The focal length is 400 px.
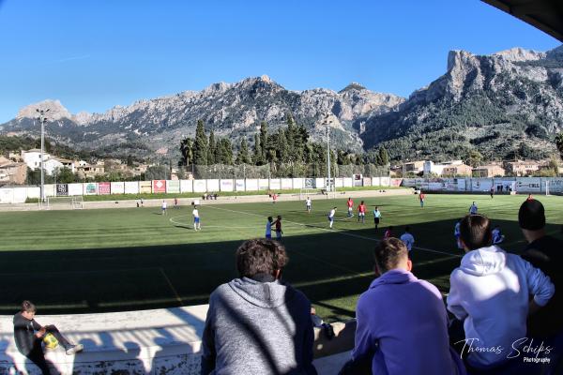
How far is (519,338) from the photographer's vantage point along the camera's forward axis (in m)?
3.16

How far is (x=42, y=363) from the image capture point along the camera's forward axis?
175 inches

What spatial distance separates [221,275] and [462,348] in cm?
1098

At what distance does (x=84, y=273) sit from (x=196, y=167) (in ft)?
166

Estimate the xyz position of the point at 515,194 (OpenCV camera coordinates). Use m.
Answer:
(36.76, 1.11, 63.34)

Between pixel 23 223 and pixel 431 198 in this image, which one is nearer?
pixel 23 223

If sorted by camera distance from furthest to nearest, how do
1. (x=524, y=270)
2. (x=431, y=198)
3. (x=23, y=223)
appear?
(x=431, y=198), (x=23, y=223), (x=524, y=270)

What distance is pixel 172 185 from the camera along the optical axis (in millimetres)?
60938

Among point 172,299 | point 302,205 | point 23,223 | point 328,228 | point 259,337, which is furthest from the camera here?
point 302,205

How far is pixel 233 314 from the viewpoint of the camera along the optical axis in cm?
272

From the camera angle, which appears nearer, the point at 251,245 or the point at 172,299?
the point at 251,245

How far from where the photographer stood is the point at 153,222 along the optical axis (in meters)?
31.0

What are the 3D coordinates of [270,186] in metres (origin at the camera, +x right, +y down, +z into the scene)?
(-1.88, -0.24, 70.12)

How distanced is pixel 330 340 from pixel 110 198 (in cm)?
5538

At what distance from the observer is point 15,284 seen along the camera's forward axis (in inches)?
500

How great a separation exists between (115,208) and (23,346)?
46664 millimetres

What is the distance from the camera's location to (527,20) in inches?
415

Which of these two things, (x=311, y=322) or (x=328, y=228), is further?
(x=328, y=228)

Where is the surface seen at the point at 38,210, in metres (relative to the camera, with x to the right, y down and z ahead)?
(-27.62, 2.62, 45.94)

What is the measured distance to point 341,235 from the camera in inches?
907

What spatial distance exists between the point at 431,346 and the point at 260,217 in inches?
1226

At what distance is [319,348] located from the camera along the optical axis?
173 inches

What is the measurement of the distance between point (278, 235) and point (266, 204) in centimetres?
3005
